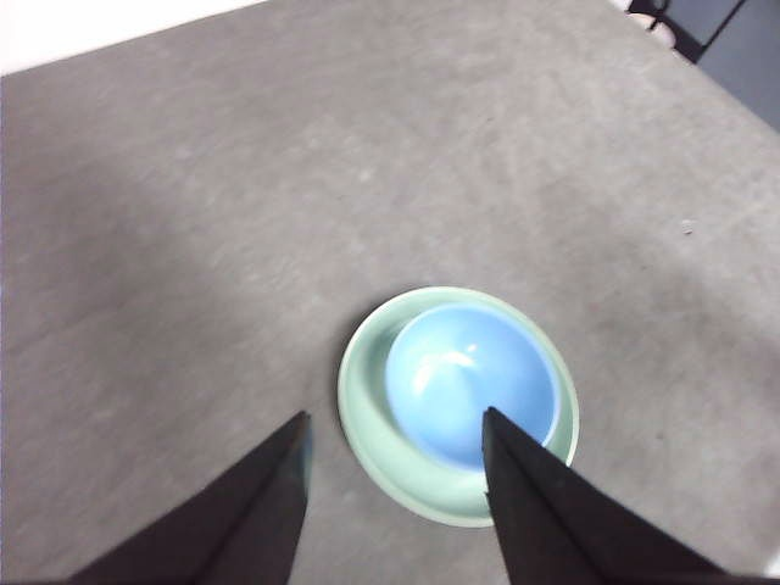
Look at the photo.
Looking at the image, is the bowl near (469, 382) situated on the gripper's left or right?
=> Right.
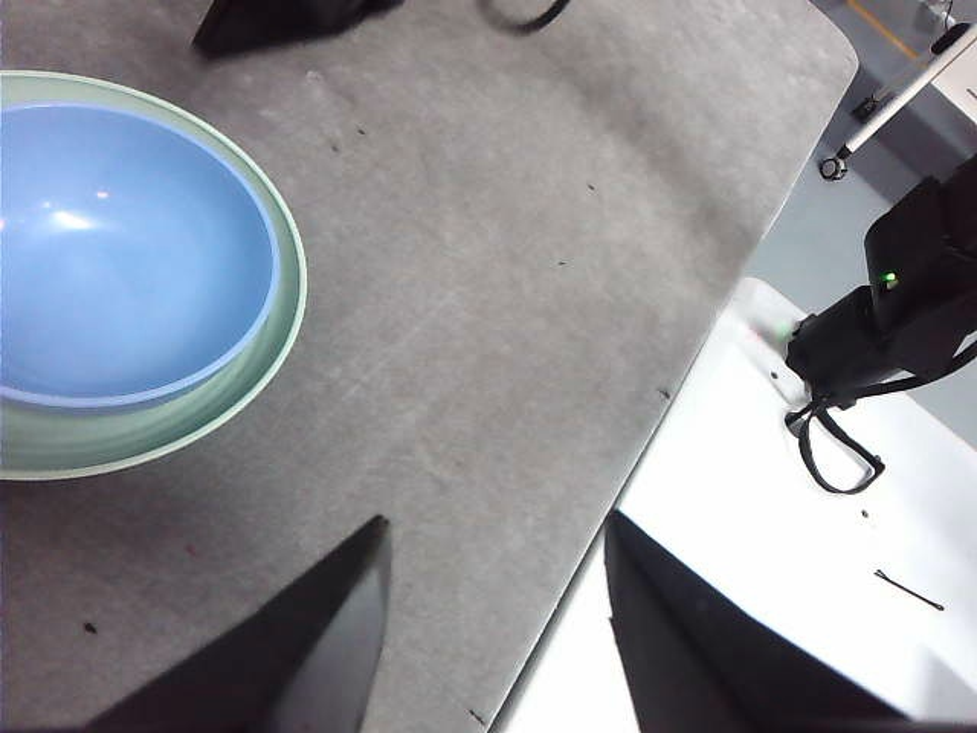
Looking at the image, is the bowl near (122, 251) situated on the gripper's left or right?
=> Left.
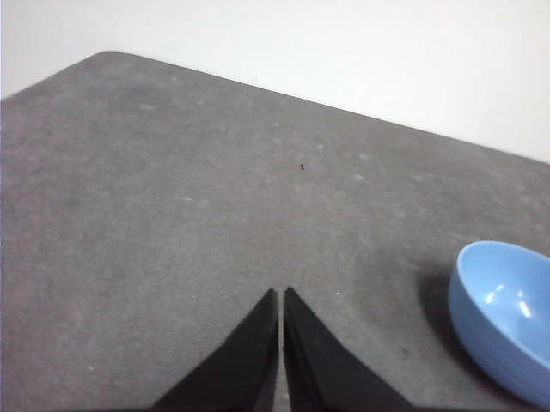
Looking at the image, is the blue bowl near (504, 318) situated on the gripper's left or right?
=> Right.
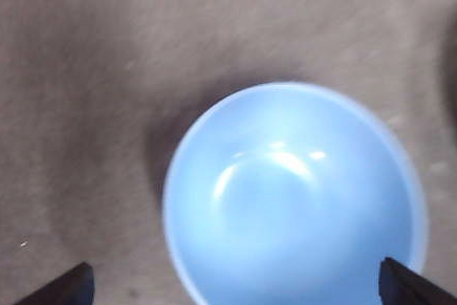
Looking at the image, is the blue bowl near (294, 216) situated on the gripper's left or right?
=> Right.
